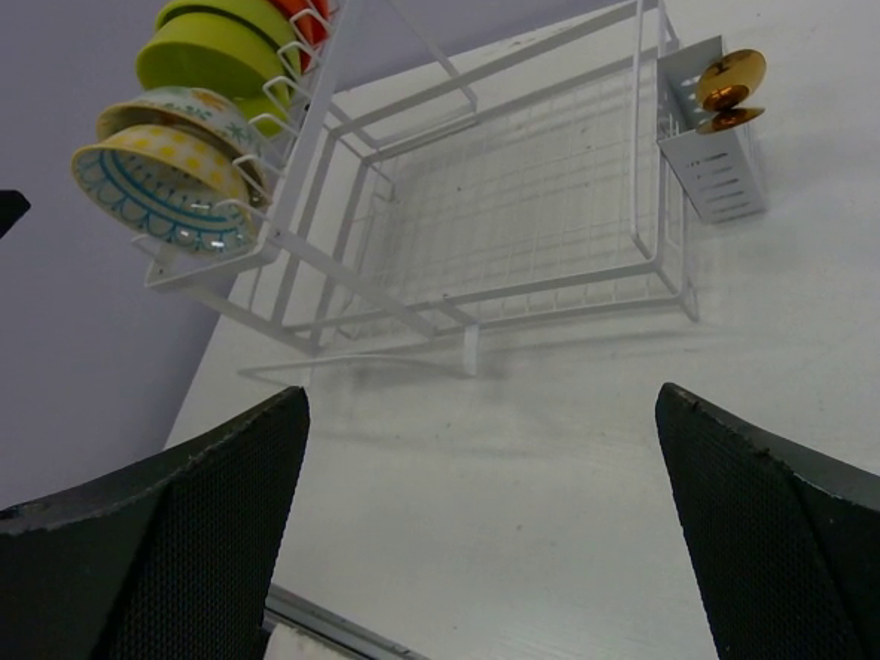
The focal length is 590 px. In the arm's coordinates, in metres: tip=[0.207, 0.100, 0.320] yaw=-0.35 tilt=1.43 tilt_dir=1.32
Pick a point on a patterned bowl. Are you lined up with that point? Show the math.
Patterned bowl: pixel (157, 179)
Spot straight below the gripper: (752, 541)
Error right in the image: about -0.297 m
Error up in the image: about 0.233 m
Image right, in the arm's axes = (cos(yaw), sin(yaw)) = (cos(-0.35), sin(-0.35)) = (0.939, -0.343)
Image up, in the arm's axes = (-sin(yaw), cos(yaw)) = (0.343, 0.939)
Move = error right * image right + error up * image up = -0.297 * (0.939, -0.343) + 0.233 * (0.343, 0.939) = (-0.199, 0.321) m
New position = tip + move = (0.207, 0.100) + (-0.199, 0.321) = (0.008, 0.421) m
Distance to move = sqrt((-0.199)^2 + 0.321^2) = 0.378 m
Lined up (within 0.02 m)? 0.378 >= 0.02, so no
